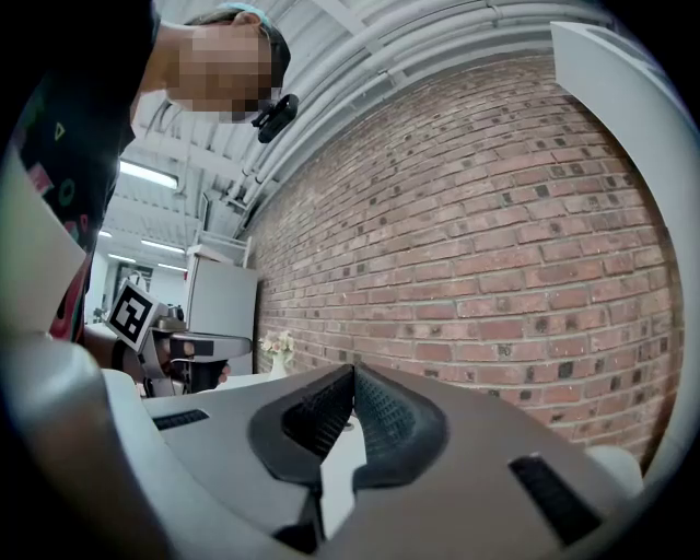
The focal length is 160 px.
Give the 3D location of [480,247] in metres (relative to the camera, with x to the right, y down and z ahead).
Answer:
(0.375, -0.090, 0.401)

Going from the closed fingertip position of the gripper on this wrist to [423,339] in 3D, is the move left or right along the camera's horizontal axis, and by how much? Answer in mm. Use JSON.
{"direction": "right", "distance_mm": 230}

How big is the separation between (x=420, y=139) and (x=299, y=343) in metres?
1.235

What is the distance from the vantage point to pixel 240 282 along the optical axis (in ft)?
4.118

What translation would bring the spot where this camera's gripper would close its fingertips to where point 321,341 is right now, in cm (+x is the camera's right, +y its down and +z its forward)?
(-14.1, 25.5, 66.3)

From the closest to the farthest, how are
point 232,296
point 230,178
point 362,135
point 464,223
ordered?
1. point 464,223
2. point 362,135
3. point 232,296
4. point 230,178

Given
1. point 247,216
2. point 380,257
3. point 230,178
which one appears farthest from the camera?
point 247,216

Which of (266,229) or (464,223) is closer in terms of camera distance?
(464,223)

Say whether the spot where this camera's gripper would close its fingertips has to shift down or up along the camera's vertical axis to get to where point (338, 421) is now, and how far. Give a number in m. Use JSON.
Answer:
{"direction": "down", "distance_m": 0.033}

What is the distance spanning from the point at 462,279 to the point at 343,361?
1.791ft

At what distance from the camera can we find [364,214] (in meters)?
0.735

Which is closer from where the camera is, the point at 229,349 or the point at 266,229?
the point at 229,349

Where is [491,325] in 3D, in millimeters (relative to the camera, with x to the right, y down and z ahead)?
(372, 123, 350)

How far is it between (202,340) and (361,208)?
0.768 m

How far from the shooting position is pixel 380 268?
62.4 centimetres

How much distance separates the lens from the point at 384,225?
647 millimetres

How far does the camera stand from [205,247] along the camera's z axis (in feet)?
3.357

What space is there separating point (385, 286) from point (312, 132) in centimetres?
142.4

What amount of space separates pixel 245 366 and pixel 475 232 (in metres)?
1.738

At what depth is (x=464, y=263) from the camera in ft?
1.404

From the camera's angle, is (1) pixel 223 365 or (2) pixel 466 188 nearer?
(1) pixel 223 365

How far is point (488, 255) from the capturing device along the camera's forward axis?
38.5 cm

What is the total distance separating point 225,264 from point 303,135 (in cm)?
129.2

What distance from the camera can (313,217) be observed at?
1.045 meters

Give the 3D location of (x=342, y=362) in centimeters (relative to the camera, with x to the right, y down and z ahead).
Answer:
(-3.6, 35.7, 65.6)

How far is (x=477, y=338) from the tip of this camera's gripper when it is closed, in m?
0.449

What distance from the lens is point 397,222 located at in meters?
0.609
